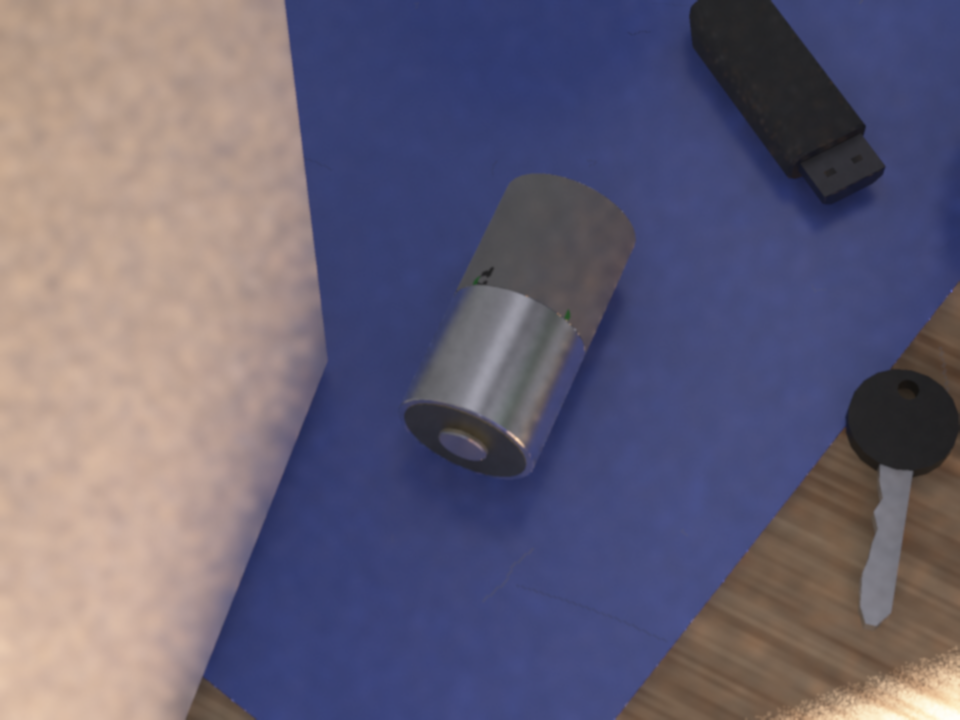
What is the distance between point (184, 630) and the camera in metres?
0.346

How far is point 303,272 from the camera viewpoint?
0.356 metres

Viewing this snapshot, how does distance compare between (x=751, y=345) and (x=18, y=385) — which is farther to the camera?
(x=751, y=345)

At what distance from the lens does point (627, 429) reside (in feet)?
1.293

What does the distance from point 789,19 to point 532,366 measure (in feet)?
0.354

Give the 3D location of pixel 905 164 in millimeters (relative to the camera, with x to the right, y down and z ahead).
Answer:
(83, -38, 420)

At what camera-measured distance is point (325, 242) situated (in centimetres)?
41.1

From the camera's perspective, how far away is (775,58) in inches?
16.52

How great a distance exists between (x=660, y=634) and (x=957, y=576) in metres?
0.055

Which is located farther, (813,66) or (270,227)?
(813,66)

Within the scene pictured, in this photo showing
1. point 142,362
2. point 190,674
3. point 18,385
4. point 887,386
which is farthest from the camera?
point 887,386

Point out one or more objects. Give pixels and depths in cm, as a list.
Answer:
- plug (785,96): 41.6 cm

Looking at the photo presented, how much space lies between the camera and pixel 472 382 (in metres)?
0.369

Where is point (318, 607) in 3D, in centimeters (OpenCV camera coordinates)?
(-2.8, 4.3, 37.8)

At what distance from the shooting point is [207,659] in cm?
36.9

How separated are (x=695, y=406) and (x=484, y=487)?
4.2cm

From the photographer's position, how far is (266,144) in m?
0.310
